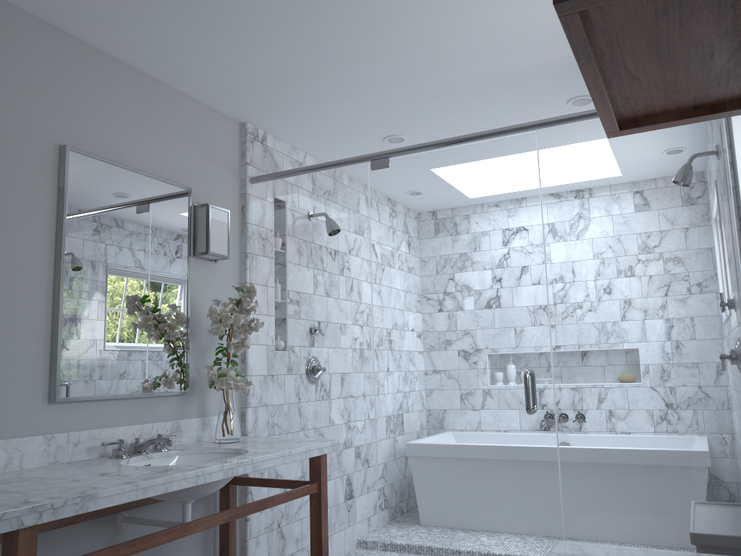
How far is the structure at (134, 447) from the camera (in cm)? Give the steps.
Endpoints: (101, 445), (175, 435)
Physical size ≈ 30.2 cm
Size in the image = √((175 − 101)² + (445 − 435)²) = 75 px
Focal length ≈ 640 px
Depth = focal length × physical size / size in the image = 640 × 30.2 / 75 = 257.7 cm
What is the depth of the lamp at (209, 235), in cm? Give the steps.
Endpoints: (211, 204), (210, 260)
Physical size ≈ 27.6 cm
Size in the image = √((211 − 210)² + (260 − 204)²) = 56 px
Depth = focal length × physical size / size in the image = 640 × 27.6 / 56 = 315.4 cm
